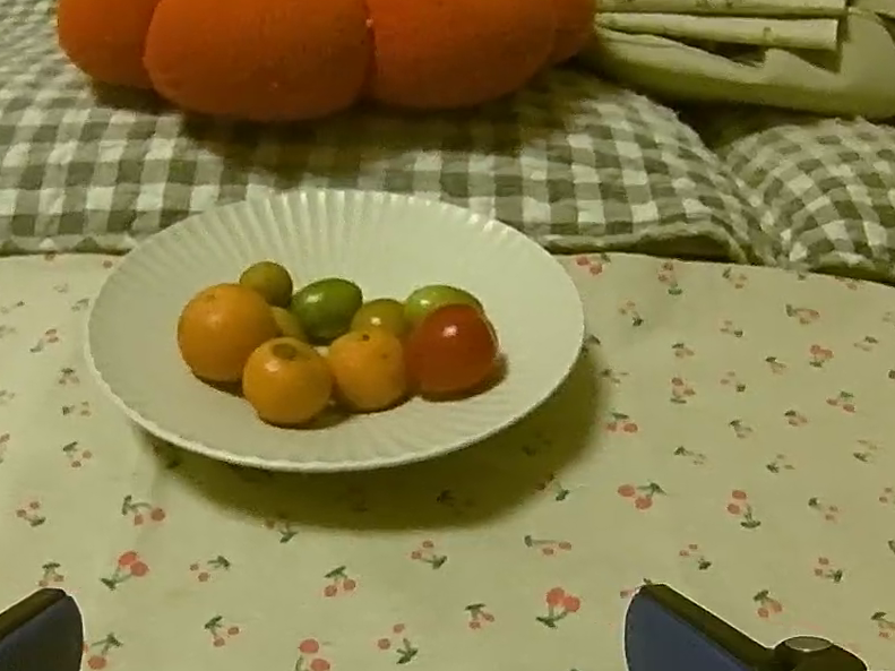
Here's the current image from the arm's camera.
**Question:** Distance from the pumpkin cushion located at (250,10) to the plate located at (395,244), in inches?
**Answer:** About 5.8 in.

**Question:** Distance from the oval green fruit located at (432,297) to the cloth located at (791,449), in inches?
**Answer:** About 6.6 in.

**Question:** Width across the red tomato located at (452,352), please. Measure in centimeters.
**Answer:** Approximately 3.6 cm.

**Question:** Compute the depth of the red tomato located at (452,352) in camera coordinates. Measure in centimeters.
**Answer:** 32.1 cm or so.

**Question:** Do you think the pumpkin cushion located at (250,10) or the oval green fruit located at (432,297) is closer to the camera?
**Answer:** The oval green fruit is nearer.

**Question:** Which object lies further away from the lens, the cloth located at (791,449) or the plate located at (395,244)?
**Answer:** That would be the plate.

